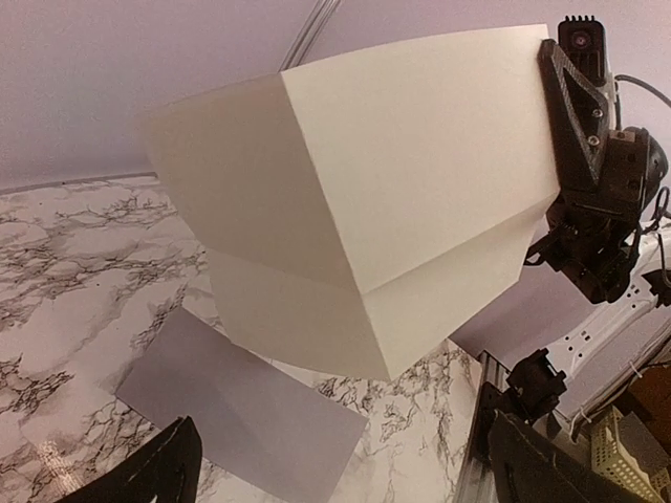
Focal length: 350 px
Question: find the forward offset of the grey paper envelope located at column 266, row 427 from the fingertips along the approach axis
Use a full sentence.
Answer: The forward distance from the fingertips along the gripper's pointing direction to the grey paper envelope located at column 266, row 427 is 14.2 cm.

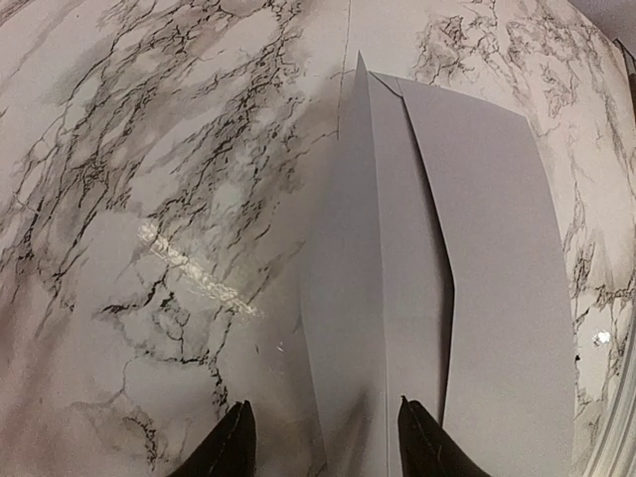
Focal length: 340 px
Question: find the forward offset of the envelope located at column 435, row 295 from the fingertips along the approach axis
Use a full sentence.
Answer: The forward distance from the fingertips along the gripper's pointing direction to the envelope is 4.9 cm.

